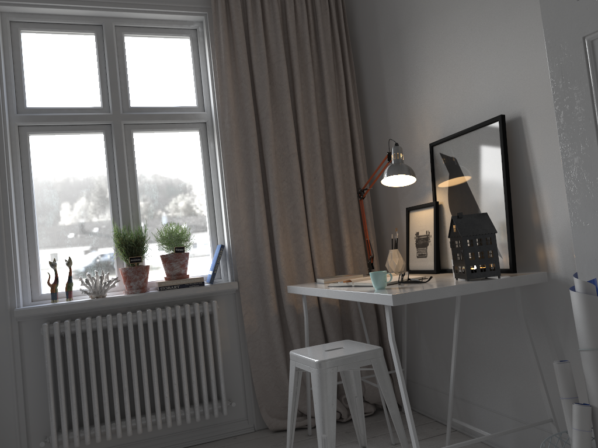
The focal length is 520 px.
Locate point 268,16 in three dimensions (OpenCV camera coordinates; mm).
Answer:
(-174, -1192, 2992)

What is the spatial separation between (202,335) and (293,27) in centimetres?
183

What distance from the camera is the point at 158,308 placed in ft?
8.58

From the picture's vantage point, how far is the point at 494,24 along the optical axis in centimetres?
208

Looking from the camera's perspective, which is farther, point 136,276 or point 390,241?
point 390,241

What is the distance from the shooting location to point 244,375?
2.84 meters

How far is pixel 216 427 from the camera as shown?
9.12 feet

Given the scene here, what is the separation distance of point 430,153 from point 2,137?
6.86ft

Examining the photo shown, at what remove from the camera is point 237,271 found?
9.26 feet

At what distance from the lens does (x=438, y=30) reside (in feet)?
7.92

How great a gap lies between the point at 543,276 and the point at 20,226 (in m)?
2.42

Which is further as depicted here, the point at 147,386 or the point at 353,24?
the point at 353,24

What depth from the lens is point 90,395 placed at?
2596 millimetres

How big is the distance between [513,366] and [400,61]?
160cm

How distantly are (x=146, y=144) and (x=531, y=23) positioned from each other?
201 centimetres

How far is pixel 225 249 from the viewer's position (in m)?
2.95

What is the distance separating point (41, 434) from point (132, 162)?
1441 mm

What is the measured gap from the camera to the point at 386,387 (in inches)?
80.3

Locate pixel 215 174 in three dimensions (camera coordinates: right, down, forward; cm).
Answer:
(-48, -27, 298)

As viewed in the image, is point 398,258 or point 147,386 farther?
point 398,258

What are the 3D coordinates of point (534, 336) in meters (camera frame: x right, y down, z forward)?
(0.91, 0.45, 2.01)

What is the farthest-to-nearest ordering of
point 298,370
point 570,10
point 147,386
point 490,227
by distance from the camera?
point 147,386, point 298,370, point 490,227, point 570,10

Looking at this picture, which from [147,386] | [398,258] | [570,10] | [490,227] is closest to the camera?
[570,10]
